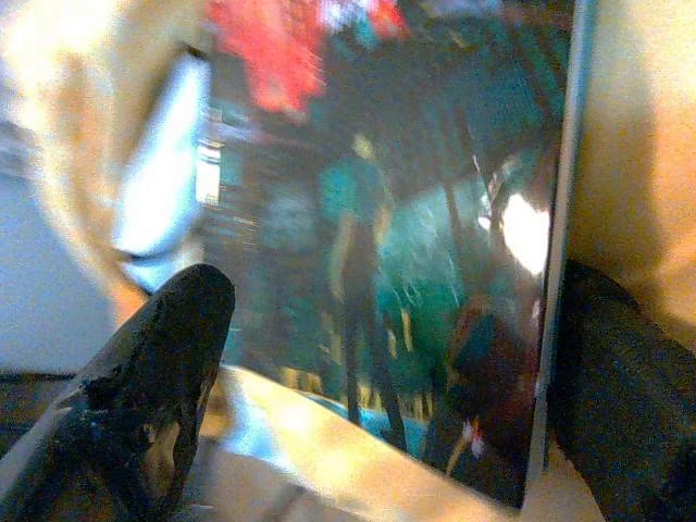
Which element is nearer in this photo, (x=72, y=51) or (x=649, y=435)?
(x=649, y=435)

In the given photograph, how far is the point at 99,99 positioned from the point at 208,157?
0.08 metres

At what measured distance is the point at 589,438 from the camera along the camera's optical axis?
0.07 m

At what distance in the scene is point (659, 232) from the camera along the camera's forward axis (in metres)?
0.08

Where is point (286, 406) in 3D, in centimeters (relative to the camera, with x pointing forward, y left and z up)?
(14.0, 1.9, -4.8)

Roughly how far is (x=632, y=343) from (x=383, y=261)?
0.167 feet

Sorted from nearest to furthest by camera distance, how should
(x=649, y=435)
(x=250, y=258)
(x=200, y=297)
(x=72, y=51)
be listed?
(x=649, y=435)
(x=200, y=297)
(x=250, y=258)
(x=72, y=51)

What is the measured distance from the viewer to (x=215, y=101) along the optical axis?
0.15 meters

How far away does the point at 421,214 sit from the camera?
9.4 cm

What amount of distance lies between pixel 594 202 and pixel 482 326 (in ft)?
0.11

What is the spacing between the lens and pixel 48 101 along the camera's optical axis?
207 millimetres

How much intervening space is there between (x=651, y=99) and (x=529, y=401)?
0.06m

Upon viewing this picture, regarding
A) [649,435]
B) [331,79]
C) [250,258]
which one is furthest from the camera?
[250,258]

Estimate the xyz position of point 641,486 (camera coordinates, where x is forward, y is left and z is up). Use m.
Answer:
(0.062, -0.041, -0.033)

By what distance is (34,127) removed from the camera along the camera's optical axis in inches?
8.71

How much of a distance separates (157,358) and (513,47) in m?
0.08

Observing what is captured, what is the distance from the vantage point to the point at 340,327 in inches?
4.53

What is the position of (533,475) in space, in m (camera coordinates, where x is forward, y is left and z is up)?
(0.083, -0.035, -0.041)

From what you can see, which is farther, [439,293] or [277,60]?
[277,60]

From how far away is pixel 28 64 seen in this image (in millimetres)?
202

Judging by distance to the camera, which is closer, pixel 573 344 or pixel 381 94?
pixel 573 344

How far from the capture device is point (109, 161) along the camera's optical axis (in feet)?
0.72
